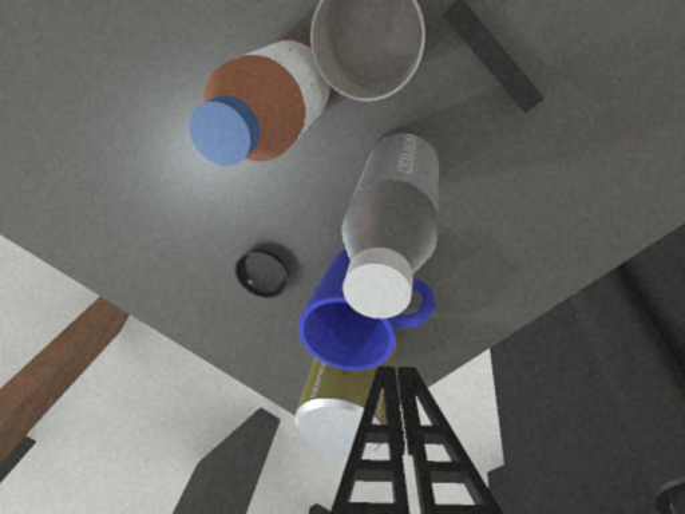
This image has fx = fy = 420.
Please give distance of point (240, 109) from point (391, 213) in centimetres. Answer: 8.5cm
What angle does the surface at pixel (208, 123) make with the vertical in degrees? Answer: 90 degrees
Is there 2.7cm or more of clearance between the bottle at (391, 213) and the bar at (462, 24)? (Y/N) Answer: Y
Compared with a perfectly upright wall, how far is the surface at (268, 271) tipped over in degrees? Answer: 90 degrees
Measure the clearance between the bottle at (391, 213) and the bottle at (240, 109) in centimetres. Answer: 4.4cm
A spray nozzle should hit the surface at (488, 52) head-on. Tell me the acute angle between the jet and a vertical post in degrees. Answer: 0 degrees
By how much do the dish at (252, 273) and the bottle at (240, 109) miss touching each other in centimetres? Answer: 12.0cm
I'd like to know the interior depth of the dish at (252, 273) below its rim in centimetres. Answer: 1.0cm
